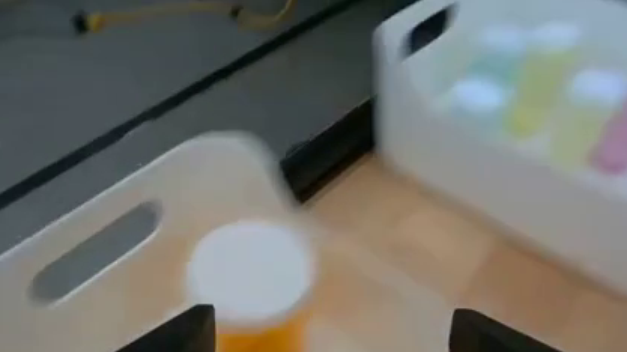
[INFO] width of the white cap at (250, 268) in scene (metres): 0.047
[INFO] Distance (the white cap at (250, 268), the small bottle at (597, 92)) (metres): 0.209
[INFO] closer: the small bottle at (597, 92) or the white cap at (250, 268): white cap
